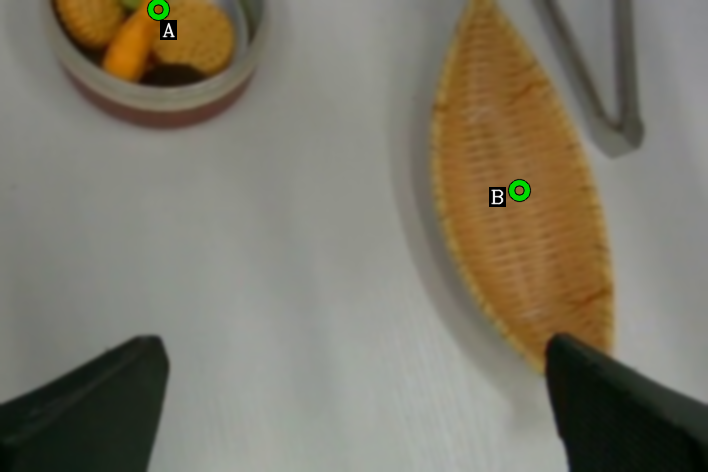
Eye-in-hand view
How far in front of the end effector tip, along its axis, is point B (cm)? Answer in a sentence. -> It's 22.4 centimeters.
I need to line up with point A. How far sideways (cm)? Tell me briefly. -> Maybe 10.2 centimeters to the left.
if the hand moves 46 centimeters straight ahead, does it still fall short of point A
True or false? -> false
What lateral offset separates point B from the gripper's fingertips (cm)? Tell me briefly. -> Estimate: 10.7 centimeters to the right.
